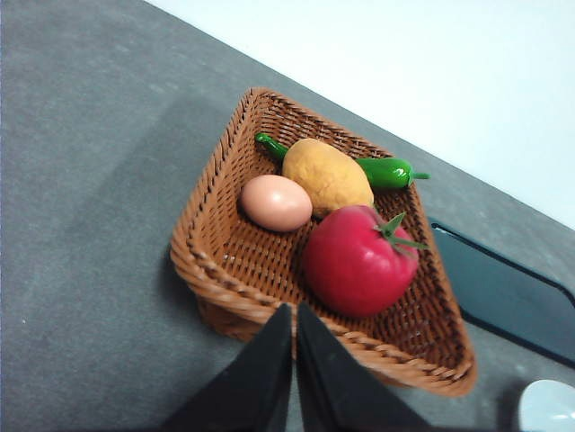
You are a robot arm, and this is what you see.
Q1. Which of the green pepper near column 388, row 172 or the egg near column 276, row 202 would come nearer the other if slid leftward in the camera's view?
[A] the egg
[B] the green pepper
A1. B

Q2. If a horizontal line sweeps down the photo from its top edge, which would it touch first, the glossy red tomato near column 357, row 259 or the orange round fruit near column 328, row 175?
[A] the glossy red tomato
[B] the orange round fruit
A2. B

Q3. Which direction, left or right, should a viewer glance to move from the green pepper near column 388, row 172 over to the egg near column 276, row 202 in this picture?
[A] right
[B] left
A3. B

